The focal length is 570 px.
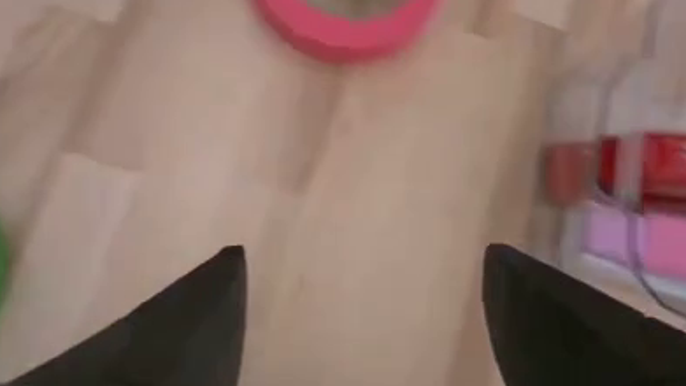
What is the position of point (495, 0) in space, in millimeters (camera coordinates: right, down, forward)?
(101, -128, 377)

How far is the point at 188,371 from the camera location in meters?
0.069

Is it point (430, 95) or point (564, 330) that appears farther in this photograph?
point (430, 95)

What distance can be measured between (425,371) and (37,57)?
0.931ft

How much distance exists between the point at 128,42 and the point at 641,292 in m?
0.348

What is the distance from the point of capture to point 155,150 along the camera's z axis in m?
0.316

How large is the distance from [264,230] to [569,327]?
0.836 ft

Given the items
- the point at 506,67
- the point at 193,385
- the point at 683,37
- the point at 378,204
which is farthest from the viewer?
the point at 683,37

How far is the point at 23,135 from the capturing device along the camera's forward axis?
11.88 inches

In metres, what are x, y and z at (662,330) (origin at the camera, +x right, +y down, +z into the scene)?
(0.040, 0.017, 0.074)

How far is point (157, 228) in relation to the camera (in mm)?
310

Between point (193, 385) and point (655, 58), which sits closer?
point (193, 385)

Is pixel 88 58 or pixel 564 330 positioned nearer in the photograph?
pixel 564 330

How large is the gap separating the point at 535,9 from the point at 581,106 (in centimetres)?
7.2

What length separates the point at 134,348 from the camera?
64 mm

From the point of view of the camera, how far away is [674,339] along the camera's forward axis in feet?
0.235

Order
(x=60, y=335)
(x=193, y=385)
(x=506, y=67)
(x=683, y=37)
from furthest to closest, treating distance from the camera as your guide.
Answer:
(x=683, y=37) → (x=506, y=67) → (x=60, y=335) → (x=193, y=385)

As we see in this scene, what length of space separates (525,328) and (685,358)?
0.087 feet

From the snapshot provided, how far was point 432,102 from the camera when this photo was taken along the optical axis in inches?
14.02

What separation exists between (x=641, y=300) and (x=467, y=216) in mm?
125

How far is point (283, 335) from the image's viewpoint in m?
0.315

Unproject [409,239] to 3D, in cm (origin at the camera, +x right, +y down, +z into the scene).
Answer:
(3.9, 2.7, 33.9)

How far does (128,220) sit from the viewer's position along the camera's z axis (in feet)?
1.008
